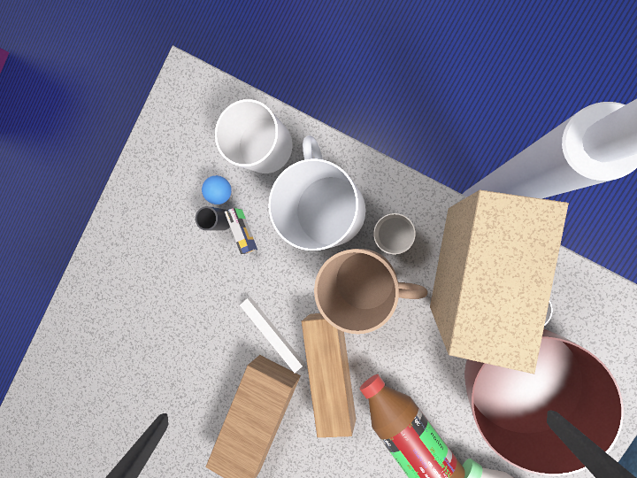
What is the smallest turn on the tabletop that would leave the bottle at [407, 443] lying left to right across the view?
Approx. 52°
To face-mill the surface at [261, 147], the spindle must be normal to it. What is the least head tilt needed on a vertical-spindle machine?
Approx. 0°
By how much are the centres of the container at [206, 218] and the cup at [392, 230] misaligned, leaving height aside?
Approx. 10 inches
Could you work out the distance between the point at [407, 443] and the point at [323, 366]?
Approx. 5 inches
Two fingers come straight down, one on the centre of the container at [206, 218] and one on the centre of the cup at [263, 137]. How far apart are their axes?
Approx. 5 inches
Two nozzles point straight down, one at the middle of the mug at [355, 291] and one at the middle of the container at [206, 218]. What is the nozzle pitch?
Approx. 9 inches
